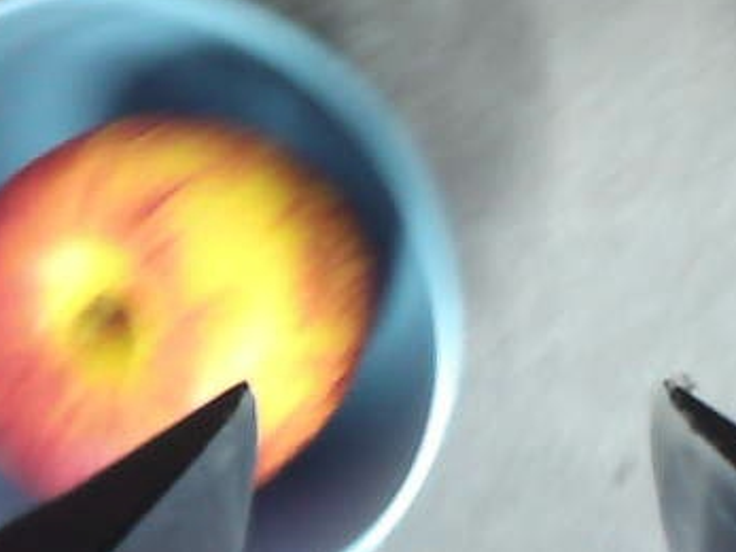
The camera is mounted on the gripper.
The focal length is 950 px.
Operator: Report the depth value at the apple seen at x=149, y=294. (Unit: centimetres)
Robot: The apple seen at x=149, y=294 sits about 17.4 centimetres away.
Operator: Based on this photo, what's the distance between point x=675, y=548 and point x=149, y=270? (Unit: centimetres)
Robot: Around 10.0 centimetres, point to point.
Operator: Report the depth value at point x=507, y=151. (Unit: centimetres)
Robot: The depth is 21.5 centimetres.
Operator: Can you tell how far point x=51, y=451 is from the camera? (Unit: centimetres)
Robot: Maybe 18.5 centimetres.
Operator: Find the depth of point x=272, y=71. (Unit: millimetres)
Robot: Depth: 205 millimetres.
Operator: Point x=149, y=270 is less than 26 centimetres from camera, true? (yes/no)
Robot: Yes
